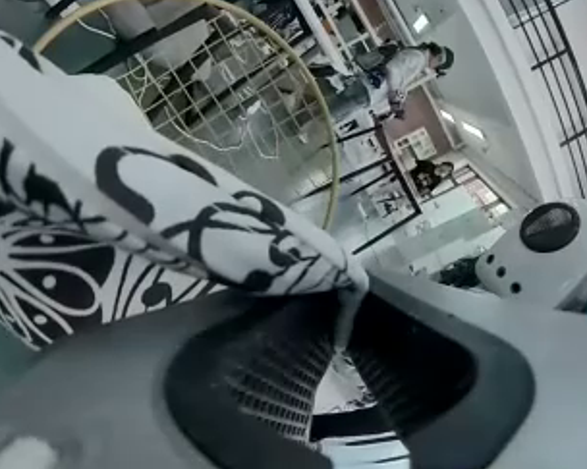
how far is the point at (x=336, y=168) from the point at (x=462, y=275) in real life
around 412.8 cm
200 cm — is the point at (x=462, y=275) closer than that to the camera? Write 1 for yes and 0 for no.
0
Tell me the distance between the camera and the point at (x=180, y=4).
around 43.2 cm
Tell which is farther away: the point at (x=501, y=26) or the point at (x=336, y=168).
the point at (x=501, y=26)
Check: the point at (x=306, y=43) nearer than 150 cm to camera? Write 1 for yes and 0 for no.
1
